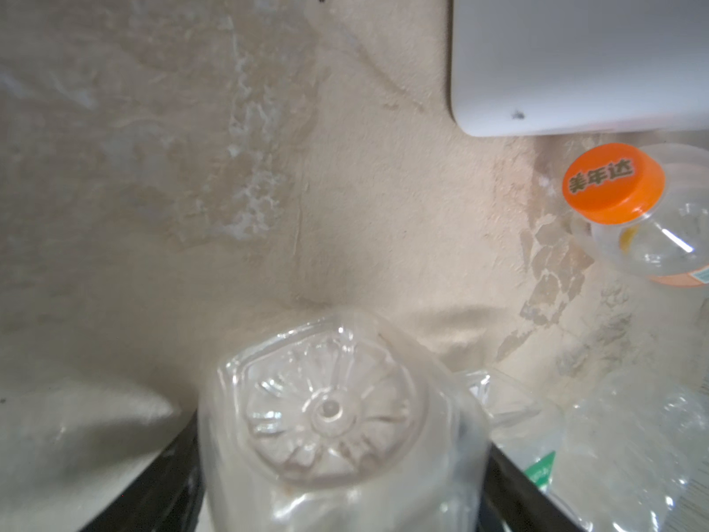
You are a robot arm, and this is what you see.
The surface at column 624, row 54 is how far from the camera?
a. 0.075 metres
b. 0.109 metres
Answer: a
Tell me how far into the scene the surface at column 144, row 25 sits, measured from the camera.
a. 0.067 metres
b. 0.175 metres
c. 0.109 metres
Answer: a
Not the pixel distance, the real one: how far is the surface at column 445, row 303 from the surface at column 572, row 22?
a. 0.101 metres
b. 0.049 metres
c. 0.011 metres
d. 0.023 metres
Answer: a
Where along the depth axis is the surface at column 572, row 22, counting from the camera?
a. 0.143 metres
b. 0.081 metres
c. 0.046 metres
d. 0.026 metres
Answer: b
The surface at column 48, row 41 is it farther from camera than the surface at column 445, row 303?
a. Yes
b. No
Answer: b
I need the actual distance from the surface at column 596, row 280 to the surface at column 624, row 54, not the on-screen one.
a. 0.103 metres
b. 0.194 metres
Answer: b
